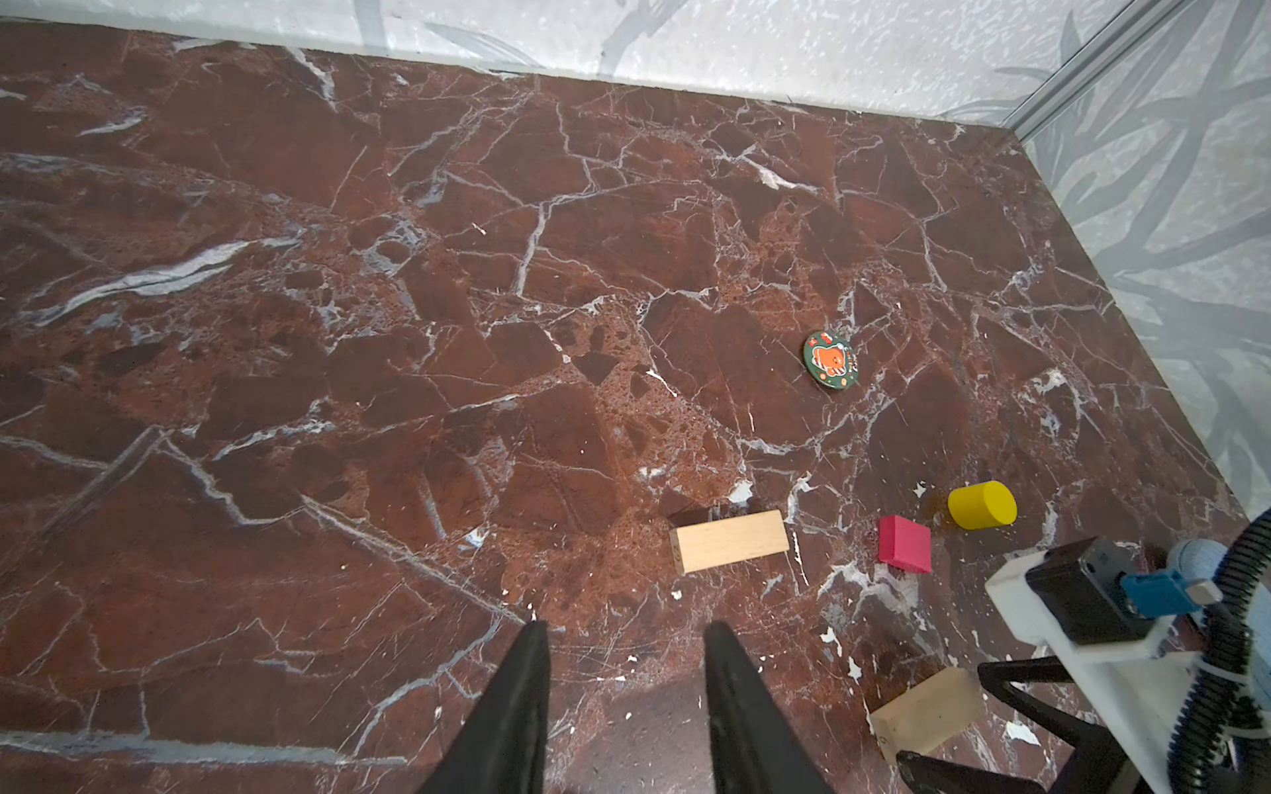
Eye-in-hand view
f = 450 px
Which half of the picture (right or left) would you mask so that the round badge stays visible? Left
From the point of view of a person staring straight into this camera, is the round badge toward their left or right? Left
